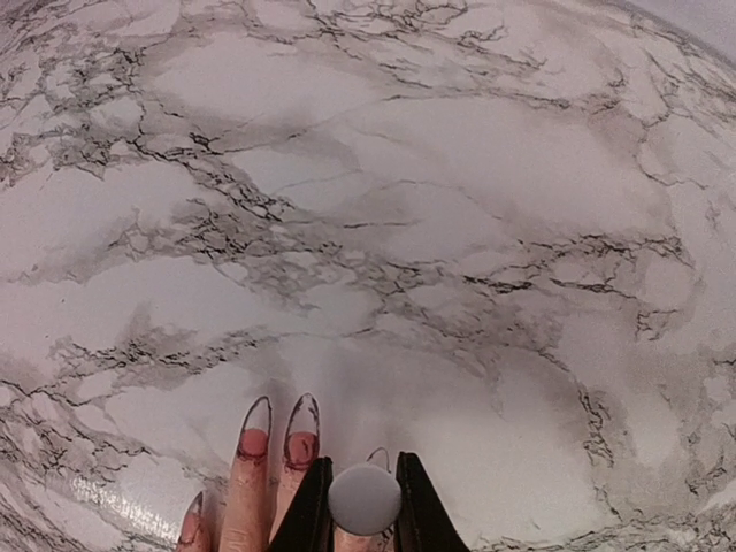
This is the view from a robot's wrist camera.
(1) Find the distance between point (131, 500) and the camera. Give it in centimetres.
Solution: Approx. 15 cm
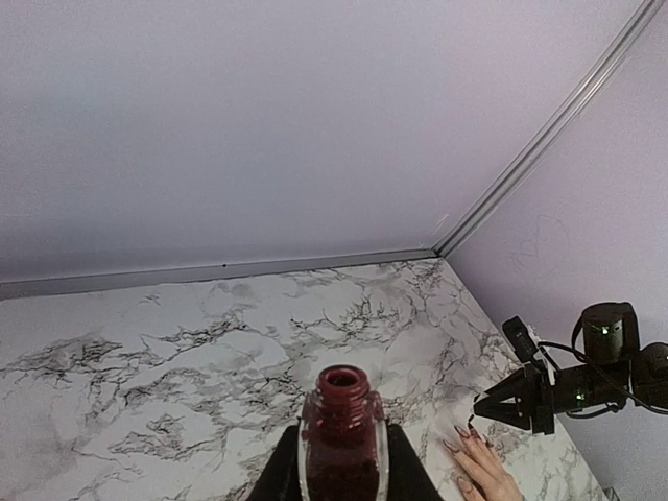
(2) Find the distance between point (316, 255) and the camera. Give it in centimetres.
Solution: Approx. 56 cm
